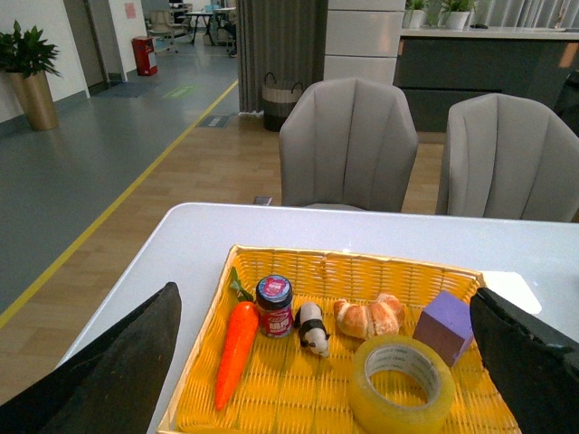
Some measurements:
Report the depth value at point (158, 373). approx. 8.7 centimetres
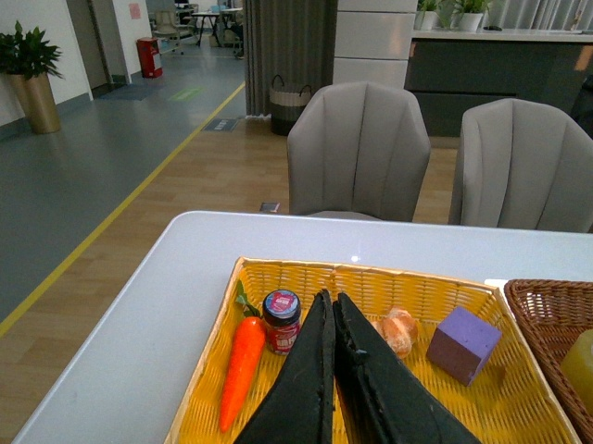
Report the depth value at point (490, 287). approx. 52.6 centimetres
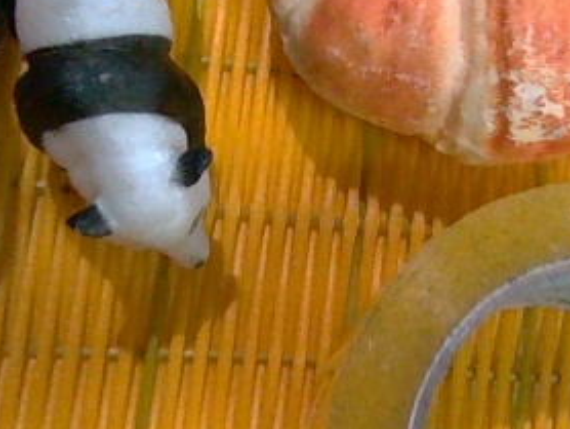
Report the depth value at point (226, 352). approx. 18.8 centimetres
